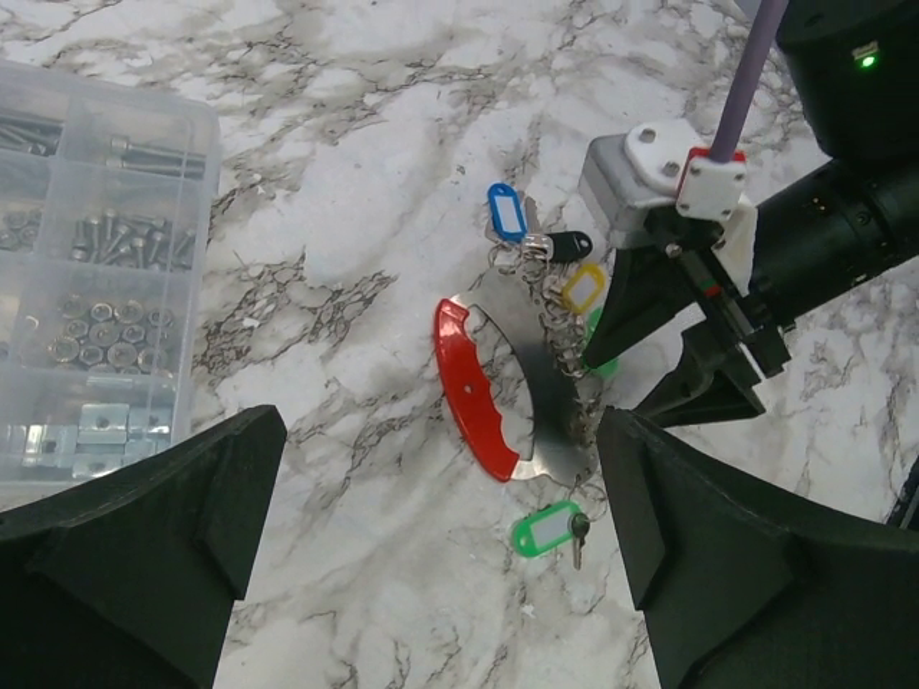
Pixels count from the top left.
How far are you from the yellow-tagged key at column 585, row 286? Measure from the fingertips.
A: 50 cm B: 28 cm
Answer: B
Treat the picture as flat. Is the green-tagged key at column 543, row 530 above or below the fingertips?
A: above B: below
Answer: B
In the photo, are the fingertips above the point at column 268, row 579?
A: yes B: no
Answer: A
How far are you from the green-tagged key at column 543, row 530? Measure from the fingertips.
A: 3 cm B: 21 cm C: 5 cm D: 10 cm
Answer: B
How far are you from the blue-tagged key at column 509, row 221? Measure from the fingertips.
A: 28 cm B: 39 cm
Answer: A
